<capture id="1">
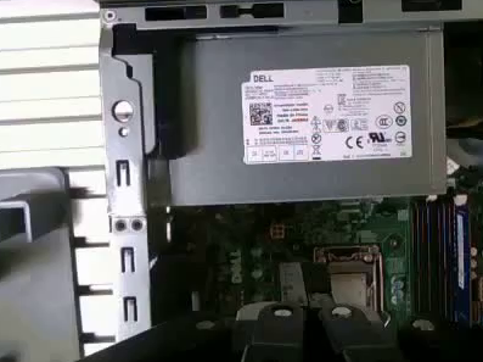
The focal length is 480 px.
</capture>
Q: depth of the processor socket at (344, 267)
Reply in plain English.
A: I'd estimate 0.370 m.
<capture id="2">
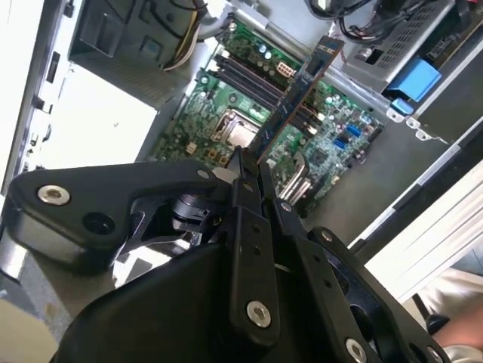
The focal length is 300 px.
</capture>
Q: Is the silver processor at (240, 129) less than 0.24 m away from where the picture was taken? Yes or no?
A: No.
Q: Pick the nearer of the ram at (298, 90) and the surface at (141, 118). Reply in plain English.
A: The ram at (298, 90), I think.
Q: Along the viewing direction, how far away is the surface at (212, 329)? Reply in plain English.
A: 0.064 m, roughly.
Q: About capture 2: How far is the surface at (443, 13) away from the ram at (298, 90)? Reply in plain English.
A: I get 0.166 m.
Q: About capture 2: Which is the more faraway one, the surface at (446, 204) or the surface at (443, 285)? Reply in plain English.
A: The surface at (443, 285), by depth.
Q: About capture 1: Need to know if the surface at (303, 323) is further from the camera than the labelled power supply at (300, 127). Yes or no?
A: No.
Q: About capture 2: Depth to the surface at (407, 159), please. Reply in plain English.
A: Roughly 0.321 m from the viewpoint.
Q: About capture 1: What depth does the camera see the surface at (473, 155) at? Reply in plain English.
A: 0.369 m.
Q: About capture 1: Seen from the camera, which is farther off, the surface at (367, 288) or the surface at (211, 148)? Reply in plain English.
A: I think the surface at (367, 288).
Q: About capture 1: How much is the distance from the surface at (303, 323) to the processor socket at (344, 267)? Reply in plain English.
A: About 0.263 m apart.
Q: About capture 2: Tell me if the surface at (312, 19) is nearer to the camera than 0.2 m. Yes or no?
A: No.
